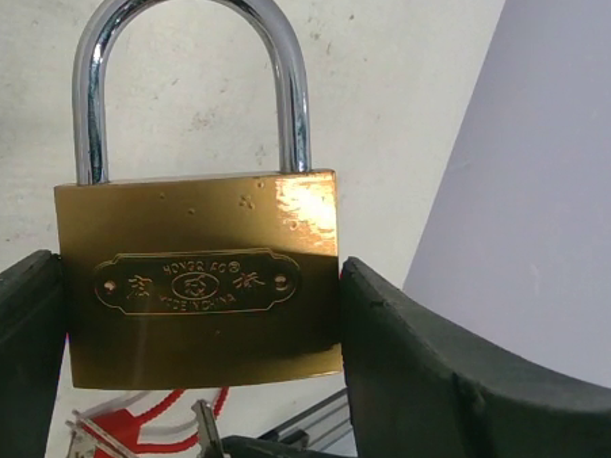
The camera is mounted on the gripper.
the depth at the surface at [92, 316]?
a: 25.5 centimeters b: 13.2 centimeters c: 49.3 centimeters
b: 13.2 centimeters
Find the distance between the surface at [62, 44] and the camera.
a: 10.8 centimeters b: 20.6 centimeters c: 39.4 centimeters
b: 20.6 centimeters
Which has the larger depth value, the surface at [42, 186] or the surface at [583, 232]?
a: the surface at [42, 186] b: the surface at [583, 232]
b: the surface at [583, 232]
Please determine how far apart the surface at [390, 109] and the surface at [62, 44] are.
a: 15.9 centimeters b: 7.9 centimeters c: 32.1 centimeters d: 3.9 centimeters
c: 32.1 centimeters
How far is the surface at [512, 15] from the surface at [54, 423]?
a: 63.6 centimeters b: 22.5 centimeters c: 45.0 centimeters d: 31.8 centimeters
a: 63.6 centimeters
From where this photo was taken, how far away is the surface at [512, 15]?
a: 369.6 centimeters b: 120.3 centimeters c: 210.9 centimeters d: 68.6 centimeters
d: 68.6 centimeters
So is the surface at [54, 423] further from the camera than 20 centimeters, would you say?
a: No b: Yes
b: Yes
